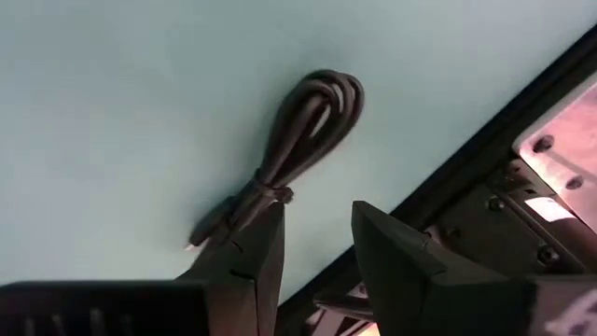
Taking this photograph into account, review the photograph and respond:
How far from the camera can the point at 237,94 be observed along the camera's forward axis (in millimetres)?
122

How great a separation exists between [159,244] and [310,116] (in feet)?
0.359

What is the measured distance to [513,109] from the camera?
0.503 ft

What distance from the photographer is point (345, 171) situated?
0.160 metres

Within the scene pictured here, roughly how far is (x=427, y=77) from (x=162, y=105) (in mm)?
114

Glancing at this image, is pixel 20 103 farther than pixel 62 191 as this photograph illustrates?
No

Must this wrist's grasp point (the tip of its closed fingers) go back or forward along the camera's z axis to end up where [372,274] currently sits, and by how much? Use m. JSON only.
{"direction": "back", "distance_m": 0.021}

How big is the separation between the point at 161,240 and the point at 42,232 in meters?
0.054

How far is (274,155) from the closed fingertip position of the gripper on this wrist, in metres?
0.042

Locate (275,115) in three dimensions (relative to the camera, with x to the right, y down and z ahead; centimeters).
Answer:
(-0.9, -2.2, 13.2)

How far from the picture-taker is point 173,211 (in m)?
0.153

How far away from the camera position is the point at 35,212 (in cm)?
13.6

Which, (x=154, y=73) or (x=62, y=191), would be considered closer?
(x=154, y=73)

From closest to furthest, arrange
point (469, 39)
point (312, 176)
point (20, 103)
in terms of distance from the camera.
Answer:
1. point (20, 103)
2. point (469, 39)
3. point (312, 176)

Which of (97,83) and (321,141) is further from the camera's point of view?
(321,141)

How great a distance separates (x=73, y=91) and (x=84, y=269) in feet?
0.351

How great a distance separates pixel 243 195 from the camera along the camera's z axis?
0.493 feet

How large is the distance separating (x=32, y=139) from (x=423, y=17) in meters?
0.160

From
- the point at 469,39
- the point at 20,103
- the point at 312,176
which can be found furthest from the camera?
the point at 312,176

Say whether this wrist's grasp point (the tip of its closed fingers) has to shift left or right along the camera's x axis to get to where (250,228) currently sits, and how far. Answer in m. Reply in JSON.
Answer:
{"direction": "left", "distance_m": 0.023}

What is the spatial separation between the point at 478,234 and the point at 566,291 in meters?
0.132

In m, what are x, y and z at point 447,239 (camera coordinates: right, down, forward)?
(0.081, 0.039, 0.162)

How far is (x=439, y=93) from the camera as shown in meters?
0.142

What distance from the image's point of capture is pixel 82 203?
138mm

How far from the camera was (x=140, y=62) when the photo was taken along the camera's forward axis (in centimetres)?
10.7

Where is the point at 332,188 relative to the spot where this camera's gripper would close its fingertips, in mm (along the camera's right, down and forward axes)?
(9, -6, 57)

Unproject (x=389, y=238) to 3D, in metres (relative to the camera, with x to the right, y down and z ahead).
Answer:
(0.024, 0.018, 0.077)
